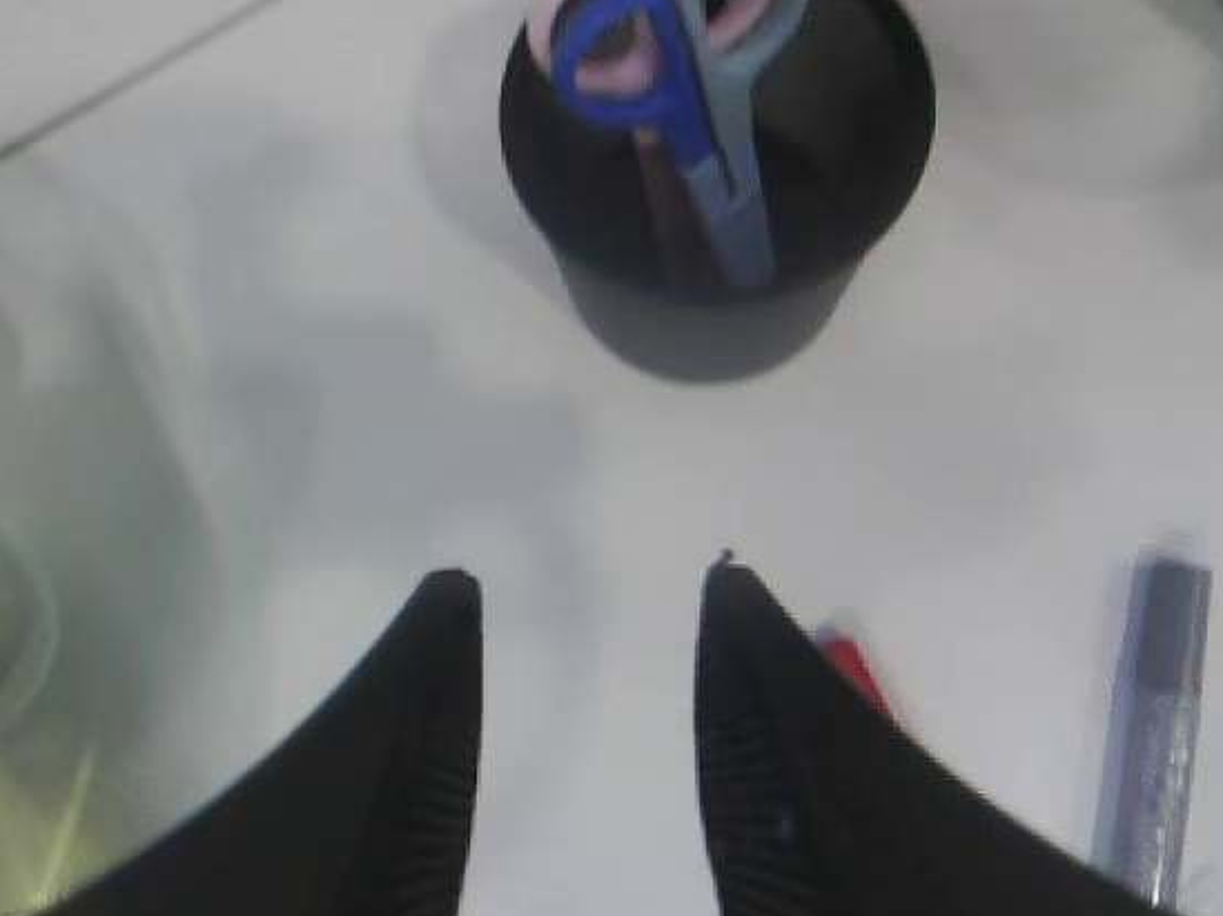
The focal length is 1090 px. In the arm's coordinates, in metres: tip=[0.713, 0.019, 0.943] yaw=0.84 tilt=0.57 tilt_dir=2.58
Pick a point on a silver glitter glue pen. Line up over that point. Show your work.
Silver glitter glue pen: at (1163, 714)
Spot straight below the gripper: (650, 602)
Offset right in the image ≈ 0.123 m
Offset up in the image ≈ -0.024 m
Image right, in the arm's axes = (cos(yaw), sin(yaw)) = (cos(0.84), sin(0.84)) = (0.667, 0.745)
Image up, in the arm's axes = (-sin(yaw), cos(yaw)) = (-0.745, 0.667)
Move = offset right × image right + offset up × image up = 0.123 × (0.667, 0.745) + (-0.024) × (-0.745, 0.667) = (0.100, 0.076) m
New position = tip + move = (0.713, 0.019) + (0.100, 0.076) = (0.813, 0.095) m
Length of the move = √(0.100² + 0.076²) = 0.126 m
Lined up before moving (within 0.02 m)? 0.126 ≥ 0.02, so no
